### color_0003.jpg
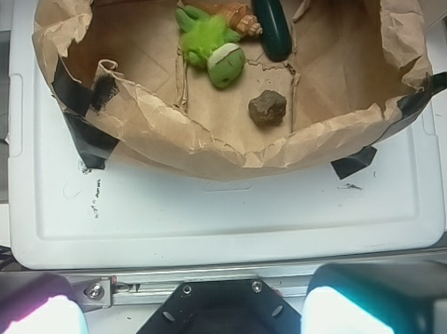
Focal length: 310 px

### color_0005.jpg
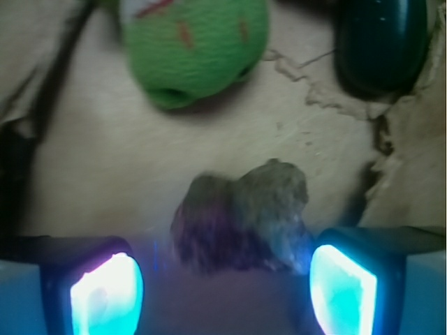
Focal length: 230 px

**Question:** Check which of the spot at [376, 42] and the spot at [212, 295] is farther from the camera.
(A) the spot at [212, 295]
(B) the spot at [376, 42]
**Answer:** (A) the spot at [212, 295]

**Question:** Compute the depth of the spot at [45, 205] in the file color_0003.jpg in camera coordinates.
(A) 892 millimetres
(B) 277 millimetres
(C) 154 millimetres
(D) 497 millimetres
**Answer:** (B) 277 millimetres

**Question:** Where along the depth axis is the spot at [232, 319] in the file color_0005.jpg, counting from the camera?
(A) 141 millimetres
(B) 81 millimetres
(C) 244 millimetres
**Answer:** (B) 81 millimetres

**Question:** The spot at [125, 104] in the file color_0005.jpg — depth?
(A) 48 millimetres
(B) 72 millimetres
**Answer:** (B) 72 millimetres

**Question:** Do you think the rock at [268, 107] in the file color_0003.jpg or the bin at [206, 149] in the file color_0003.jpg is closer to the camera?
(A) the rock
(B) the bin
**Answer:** (B) the bin

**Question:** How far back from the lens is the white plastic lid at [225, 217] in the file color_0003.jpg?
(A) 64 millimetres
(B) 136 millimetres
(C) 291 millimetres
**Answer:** (C) 291 millimetres

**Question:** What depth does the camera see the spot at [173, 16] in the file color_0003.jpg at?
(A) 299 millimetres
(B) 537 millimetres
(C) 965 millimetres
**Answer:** (A) 299 millimetres

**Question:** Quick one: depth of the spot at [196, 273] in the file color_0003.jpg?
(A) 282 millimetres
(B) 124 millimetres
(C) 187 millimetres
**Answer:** (A) 282 millimetres

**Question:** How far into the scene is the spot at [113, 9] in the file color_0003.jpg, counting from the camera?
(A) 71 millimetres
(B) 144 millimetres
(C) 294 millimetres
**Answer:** (C) 294 millimetres

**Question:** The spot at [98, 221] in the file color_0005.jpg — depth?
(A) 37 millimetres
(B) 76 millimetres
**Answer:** (B) 76 millimetres

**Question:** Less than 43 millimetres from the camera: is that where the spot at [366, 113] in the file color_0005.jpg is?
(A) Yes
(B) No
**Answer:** (B) No

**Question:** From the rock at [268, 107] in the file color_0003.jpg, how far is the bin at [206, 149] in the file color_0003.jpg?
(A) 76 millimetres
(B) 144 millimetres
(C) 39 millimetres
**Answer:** (B) 144 millimetres

